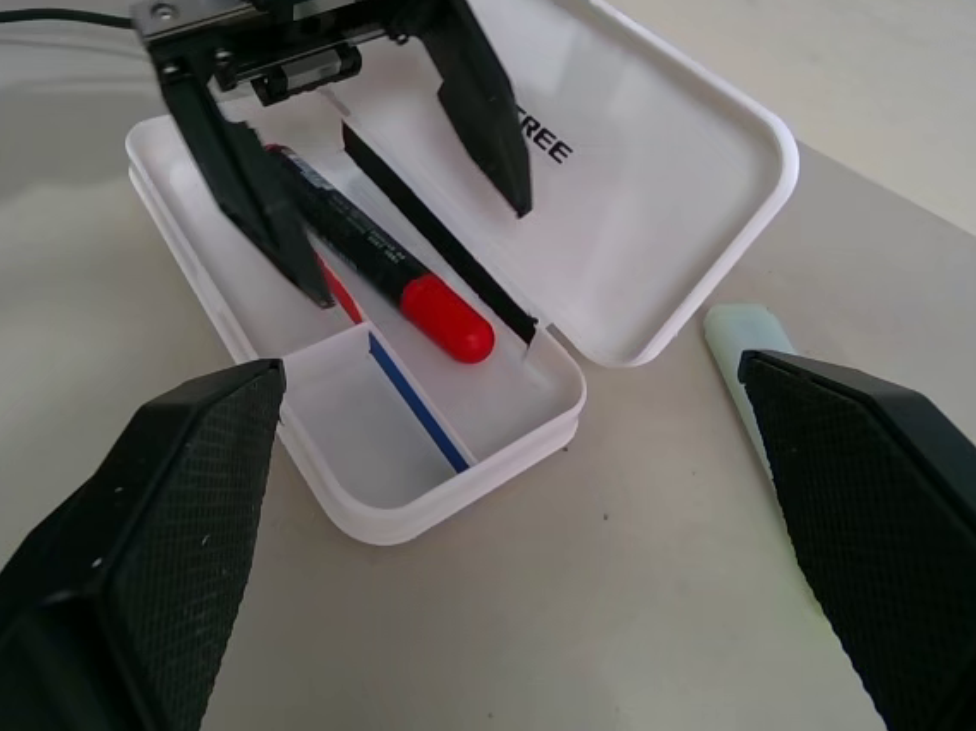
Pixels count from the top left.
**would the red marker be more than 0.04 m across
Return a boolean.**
false

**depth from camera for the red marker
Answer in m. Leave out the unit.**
0.247

